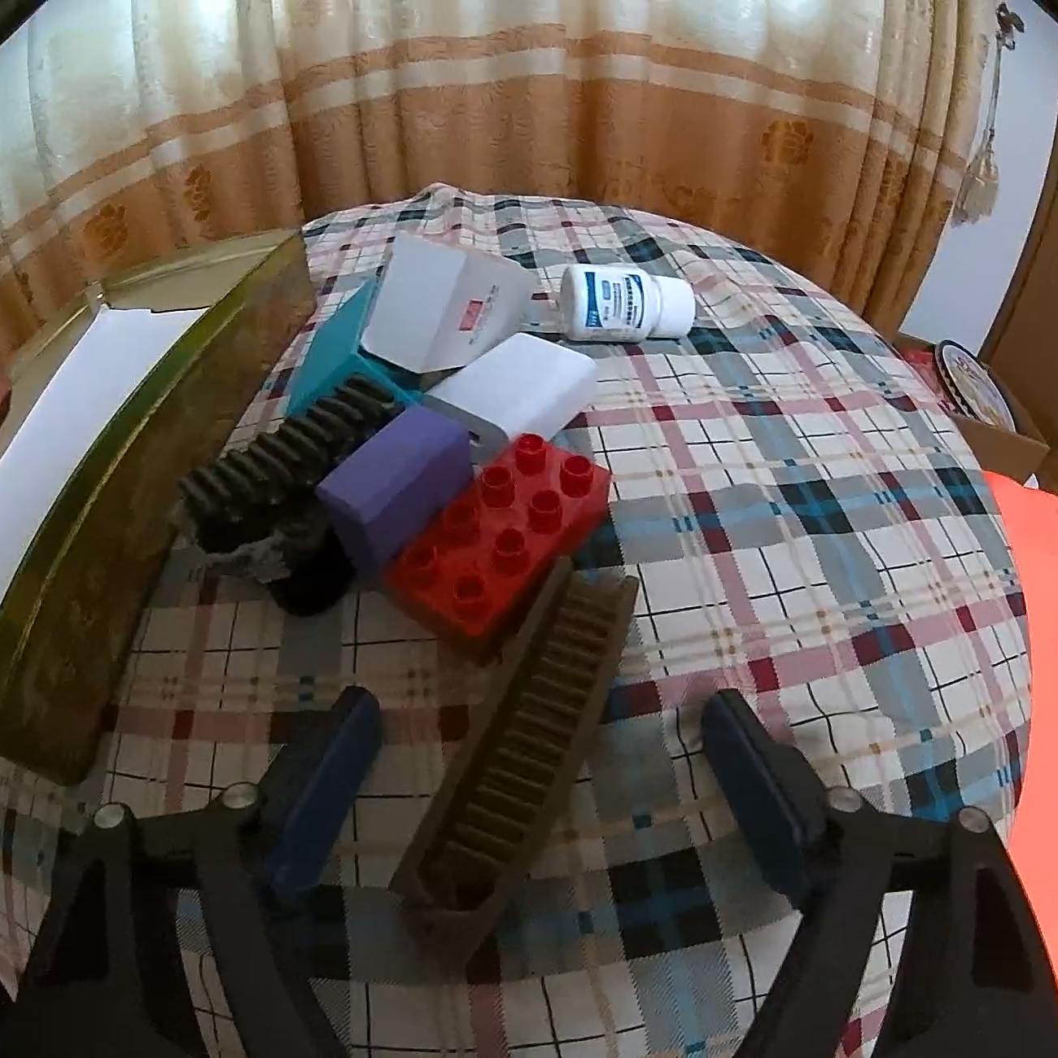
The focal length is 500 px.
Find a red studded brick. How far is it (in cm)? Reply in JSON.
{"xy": [509, 530], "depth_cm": 12.5}
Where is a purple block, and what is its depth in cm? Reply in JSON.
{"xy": [395, 481], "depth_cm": 11.4}
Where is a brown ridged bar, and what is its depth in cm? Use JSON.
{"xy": [526, 749], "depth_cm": 10.3}
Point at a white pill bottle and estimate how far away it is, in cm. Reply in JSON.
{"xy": [627, 302], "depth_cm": 18.7}
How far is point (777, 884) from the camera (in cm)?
6.5
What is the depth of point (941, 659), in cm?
11.2
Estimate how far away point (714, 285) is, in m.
0.236
